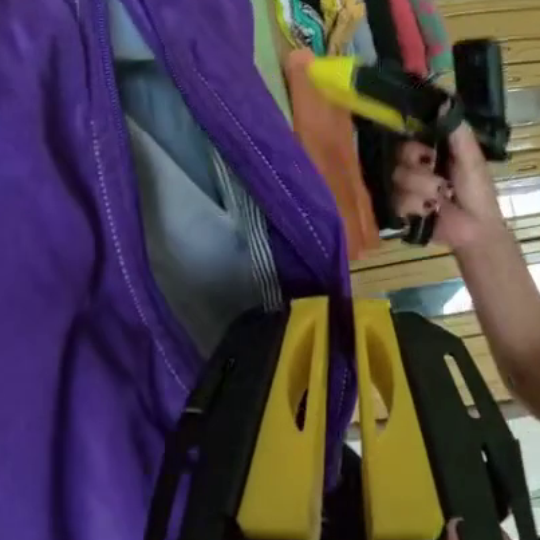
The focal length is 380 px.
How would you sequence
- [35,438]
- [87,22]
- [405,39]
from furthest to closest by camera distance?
1. [405,39]
2. [87,22]
3. [35,438]

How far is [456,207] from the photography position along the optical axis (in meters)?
0.31

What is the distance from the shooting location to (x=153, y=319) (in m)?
0.17

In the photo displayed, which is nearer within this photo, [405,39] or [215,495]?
[215,495]

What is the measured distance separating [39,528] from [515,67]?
6.202 ft

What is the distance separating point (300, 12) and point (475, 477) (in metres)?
0.86

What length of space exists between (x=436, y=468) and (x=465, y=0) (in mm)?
1926

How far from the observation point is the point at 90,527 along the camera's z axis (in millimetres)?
117

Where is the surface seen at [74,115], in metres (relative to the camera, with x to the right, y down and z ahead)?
(-0.088, -0.069, 0.153)

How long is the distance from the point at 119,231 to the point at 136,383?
0.226 feet

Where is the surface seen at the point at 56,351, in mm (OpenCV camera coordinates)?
(-82, 28, 132)

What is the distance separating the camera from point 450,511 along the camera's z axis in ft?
0.18

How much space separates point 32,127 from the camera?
135 millimetres

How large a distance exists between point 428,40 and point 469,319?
1157 millimetres

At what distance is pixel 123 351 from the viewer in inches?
6.47

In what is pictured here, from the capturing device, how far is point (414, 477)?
0.06 metres

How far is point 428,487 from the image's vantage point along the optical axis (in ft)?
0.20

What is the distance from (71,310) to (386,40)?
1.24m

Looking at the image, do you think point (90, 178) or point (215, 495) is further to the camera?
point (90, 178)

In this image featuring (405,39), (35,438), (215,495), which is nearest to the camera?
(215,495)

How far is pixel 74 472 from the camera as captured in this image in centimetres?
12.1

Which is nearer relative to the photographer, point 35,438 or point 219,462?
point 219,462

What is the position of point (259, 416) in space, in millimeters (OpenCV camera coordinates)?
(-3, 33, 83)
